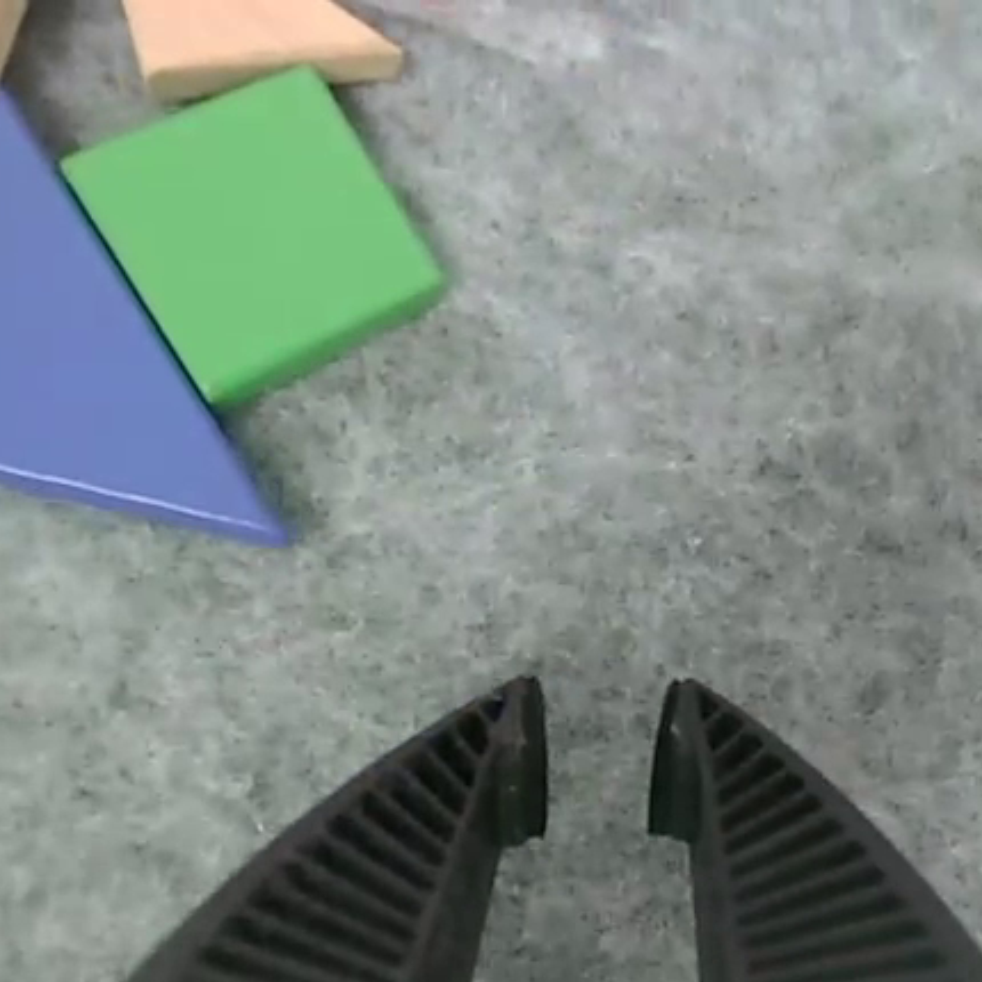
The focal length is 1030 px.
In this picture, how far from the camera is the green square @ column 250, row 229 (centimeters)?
Approximately 13.5 centimeters
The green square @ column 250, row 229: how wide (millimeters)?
Approximately 35 millimeters
